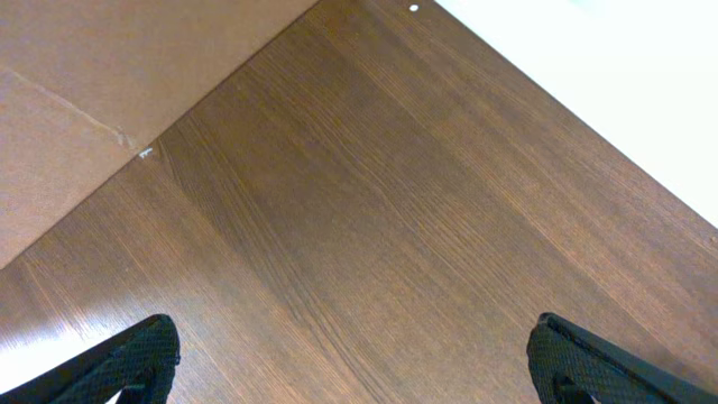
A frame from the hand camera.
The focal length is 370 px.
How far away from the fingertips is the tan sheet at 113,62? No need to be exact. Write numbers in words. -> seventeen inches
